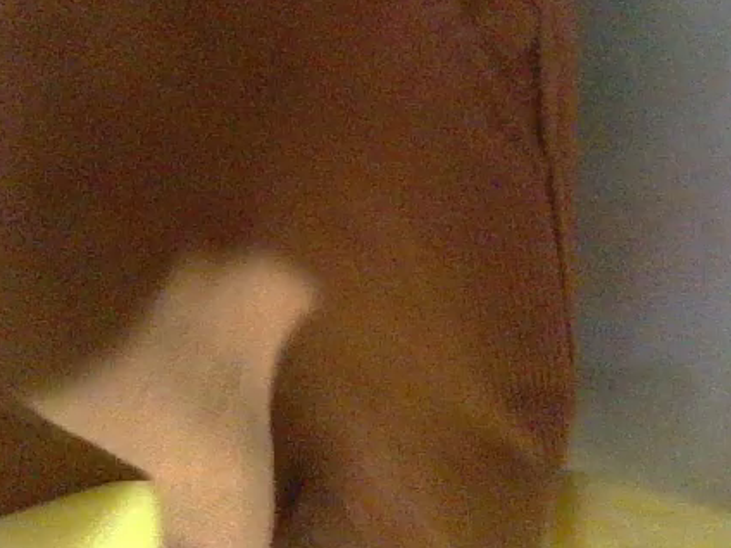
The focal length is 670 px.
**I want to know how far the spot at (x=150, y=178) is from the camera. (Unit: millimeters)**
About 104 mm.

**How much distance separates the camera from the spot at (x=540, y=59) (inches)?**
About 3.4 in.

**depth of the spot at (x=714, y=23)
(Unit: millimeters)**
About 76 mm.

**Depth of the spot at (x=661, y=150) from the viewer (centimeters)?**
About 8.3 cm.

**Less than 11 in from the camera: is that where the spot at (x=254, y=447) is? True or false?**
True.

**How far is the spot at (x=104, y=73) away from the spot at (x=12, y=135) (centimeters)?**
About 1.9 cm.

